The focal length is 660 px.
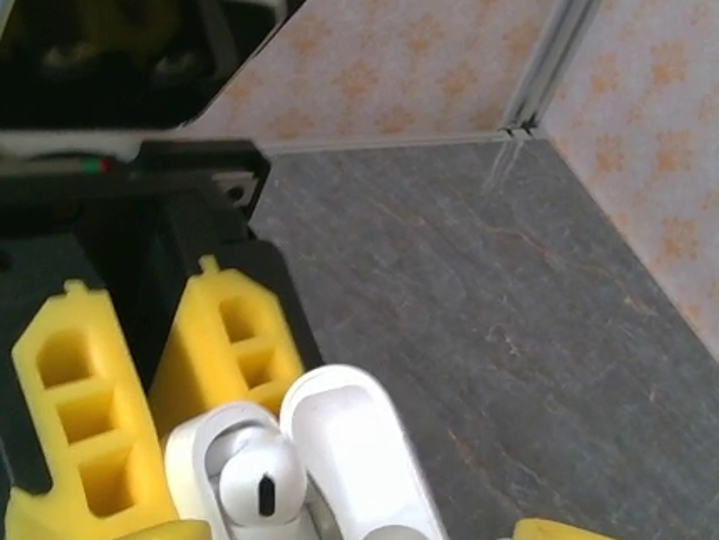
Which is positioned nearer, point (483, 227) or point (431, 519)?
point (431, 519)

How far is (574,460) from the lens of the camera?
540 mm

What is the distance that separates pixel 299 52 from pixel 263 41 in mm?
665

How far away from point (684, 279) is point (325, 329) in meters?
0.414

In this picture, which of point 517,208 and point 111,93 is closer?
point 111,93

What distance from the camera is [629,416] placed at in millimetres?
584

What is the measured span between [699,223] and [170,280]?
68.3 cm

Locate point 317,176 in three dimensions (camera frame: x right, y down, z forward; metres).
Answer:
(-0.045, -0.099, 0.714)

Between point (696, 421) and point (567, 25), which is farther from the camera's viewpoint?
point (567, 25)

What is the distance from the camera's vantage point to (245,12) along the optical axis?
102mm

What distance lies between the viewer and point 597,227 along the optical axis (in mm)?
760

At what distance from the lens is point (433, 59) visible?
815 mm

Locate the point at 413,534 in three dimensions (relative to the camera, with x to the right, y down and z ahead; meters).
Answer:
(0.010, 0.048, 0.116)

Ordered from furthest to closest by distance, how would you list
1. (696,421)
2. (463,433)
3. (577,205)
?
(577,205) → (696,421) → (463,433)

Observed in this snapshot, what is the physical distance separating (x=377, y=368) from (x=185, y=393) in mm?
427

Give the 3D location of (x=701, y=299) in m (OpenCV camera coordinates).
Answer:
(0.367, 0.032, 0.698)

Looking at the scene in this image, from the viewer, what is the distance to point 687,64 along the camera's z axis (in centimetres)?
69.4

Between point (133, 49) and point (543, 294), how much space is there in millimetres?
610

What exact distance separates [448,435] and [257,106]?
17.75 inches

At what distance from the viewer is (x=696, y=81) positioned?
685 millimetres

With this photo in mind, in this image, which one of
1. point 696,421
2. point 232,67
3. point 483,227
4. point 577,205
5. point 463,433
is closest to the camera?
point 232,67

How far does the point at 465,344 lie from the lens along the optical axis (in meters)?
0.599

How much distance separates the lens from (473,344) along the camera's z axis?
1.972ft
